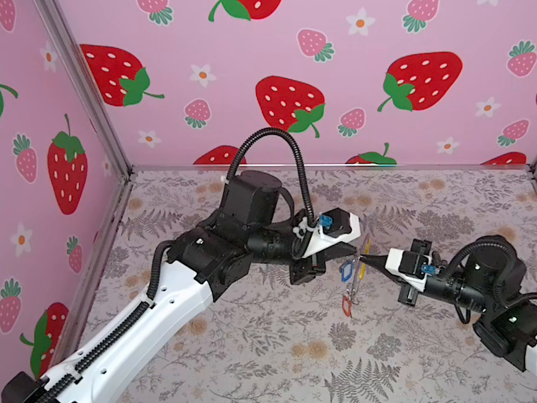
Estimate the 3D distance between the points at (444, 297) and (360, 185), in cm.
59.4
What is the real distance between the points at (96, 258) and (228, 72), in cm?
57.5
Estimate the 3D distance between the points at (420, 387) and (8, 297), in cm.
79.8
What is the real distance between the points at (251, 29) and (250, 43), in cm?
3.4
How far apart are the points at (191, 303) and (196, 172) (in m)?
0.80
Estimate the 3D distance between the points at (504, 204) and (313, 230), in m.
0.79
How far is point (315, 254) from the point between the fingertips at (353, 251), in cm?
9.7
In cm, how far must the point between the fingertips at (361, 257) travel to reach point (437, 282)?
12.5
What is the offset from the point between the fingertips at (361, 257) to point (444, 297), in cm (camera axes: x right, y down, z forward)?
11.7, 5.4, -5.6
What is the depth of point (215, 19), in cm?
95.0
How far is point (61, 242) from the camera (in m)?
0.98
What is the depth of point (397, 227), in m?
1.11
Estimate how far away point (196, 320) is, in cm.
95.5
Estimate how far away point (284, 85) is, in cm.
108.0
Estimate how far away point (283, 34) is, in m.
0.97
